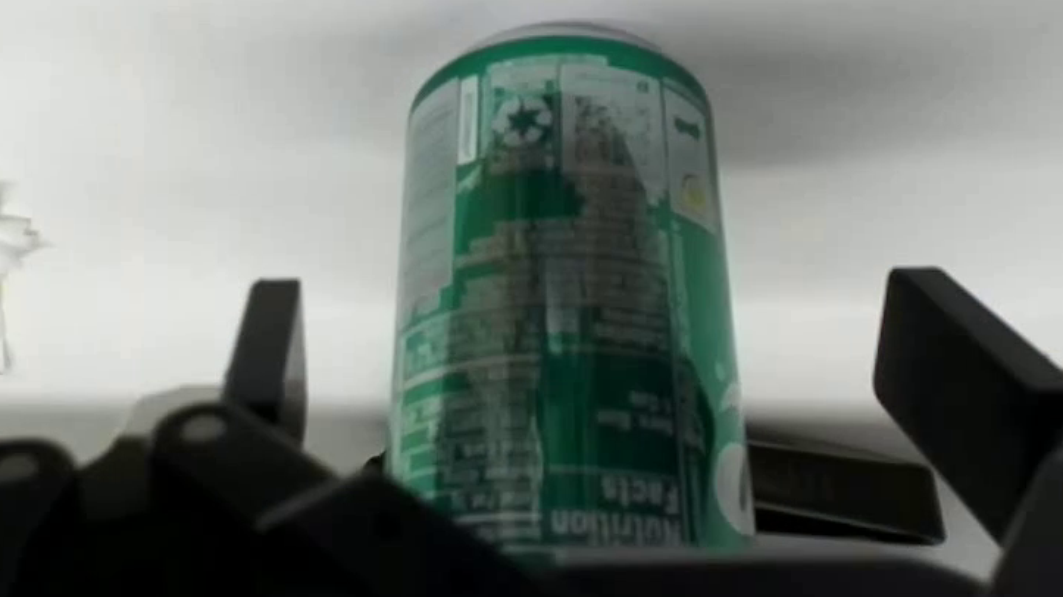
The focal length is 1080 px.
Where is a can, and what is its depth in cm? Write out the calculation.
Pixel: (563, 265)
Edges: (397, 297), (728, 282)
Size in the image = √((728 − 397)² + (297 − 282)²) = 331 px
Actual size ≈ 5.4 cm
Depth = focal length × actual size / size in the image = 1080 × 5.4 / 331 = 17.6 cm
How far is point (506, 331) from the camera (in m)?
0.162
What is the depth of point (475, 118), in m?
0.184
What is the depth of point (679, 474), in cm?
15.4
